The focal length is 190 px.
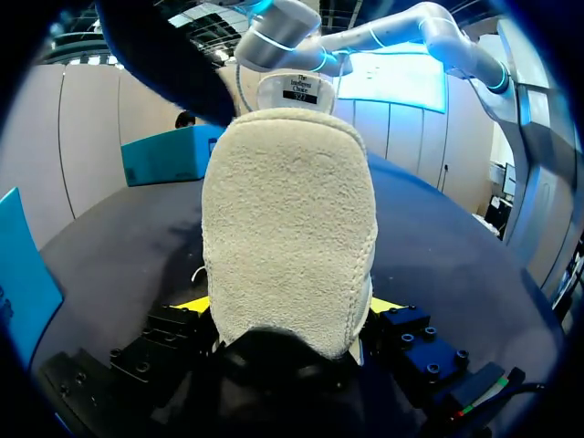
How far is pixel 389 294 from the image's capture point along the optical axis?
0.456ft

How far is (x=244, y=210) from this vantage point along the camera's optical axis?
61 millimetres

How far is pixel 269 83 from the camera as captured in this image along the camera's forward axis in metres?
0.144

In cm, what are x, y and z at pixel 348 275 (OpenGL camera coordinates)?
(1.9, -1.7, -6.0)

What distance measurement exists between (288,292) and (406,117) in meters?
2.316

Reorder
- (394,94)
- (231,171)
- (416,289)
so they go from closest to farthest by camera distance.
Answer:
(231,171)
(416,289)
(394,94)

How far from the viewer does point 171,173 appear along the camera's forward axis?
0.436 metres

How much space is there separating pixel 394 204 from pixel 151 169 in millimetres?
607

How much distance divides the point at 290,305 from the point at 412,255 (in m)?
0.182

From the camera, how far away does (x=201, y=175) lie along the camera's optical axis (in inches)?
17.81

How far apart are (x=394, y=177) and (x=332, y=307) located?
535 mm

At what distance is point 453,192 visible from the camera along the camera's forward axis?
1.826 meters

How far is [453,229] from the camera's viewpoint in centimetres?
23.0

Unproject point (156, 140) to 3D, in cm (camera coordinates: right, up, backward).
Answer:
(-35.4, 22.1, -38.5)

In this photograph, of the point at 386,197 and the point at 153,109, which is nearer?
the point at 386,197

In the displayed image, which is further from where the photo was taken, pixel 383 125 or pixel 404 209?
pixel 383 125

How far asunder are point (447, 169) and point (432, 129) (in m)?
0.540

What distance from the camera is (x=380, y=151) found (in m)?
1.922

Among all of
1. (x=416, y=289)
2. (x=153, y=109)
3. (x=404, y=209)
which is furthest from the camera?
(x=153, y=109)

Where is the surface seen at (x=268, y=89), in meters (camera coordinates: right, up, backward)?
(-0.020, 0.123, -0.147)

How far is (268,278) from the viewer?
6.2 centimetres

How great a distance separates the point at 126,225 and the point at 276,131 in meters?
0.327

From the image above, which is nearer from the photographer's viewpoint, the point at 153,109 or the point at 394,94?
the point at 394,94
